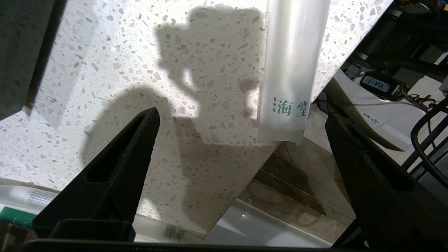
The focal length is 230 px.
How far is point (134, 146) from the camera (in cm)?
9.1
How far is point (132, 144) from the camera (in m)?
0.092
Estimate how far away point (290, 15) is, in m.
0.122
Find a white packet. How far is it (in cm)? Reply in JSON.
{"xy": [298, 16], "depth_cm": 12.0}
